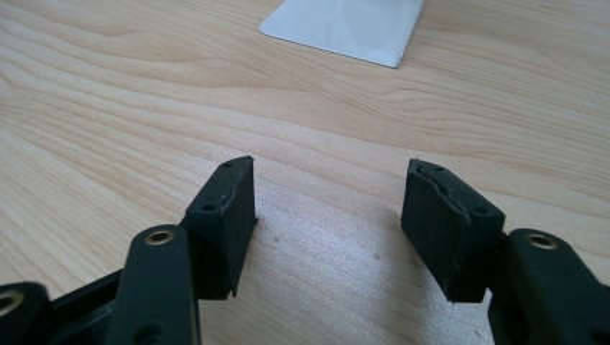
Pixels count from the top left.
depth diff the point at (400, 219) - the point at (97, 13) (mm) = -77
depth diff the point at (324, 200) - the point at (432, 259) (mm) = 34
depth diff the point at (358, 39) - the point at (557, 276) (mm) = 115
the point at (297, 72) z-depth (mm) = 160
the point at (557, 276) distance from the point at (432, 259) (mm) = 29
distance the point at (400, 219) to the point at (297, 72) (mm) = 92
